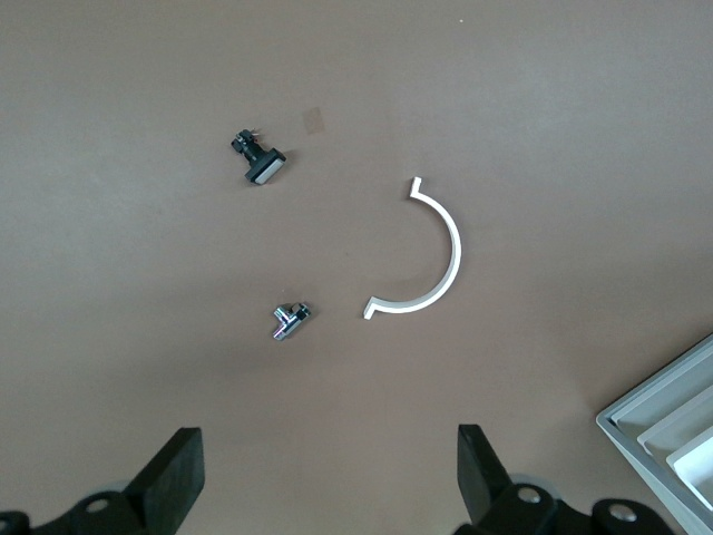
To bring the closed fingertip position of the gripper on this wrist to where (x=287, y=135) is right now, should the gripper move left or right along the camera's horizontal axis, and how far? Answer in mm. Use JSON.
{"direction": "left", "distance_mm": 82}

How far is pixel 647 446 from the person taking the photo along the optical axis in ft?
1.702

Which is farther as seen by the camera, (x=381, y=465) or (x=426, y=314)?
(x=381, y=465)

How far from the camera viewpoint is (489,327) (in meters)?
0.594

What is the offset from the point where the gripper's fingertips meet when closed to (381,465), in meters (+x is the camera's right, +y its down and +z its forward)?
(0.042, 0.222, 0.471)

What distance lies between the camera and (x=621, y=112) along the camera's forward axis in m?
0.540

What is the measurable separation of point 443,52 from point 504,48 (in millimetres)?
74

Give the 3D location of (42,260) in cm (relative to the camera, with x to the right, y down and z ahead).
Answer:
(-43.4, -1.7, 58.6)

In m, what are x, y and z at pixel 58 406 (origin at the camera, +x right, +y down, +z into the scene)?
(-0.441, 0.196, 0.626)

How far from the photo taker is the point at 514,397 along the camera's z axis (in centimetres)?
61.2

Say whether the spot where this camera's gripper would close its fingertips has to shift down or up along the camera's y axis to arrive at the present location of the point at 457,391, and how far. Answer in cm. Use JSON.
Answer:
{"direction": "down", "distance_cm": 10.7}

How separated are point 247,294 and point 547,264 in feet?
1.335

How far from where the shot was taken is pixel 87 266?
58.7 cm

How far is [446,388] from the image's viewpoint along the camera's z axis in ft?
2.005

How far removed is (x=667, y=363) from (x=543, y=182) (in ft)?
1.031

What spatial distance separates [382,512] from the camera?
2.129ft

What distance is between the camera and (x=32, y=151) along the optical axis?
0.559 m

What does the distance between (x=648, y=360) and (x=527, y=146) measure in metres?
0.345

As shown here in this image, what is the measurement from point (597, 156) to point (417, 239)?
253 mm

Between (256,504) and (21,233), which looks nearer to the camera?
(21,233)

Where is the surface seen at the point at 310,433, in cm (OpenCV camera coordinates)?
(-7.2, 23.4, 62.7)

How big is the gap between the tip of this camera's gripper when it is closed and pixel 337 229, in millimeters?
425

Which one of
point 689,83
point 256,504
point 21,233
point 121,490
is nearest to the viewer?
point 121,490

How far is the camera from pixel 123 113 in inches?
21.61

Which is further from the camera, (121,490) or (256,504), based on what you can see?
(256,504)

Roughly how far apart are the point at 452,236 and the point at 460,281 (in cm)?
6.5

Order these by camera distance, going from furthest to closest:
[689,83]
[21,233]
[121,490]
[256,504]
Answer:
1. [256,504]
2. [21,233]
3. [689,83]
4. [121,490]
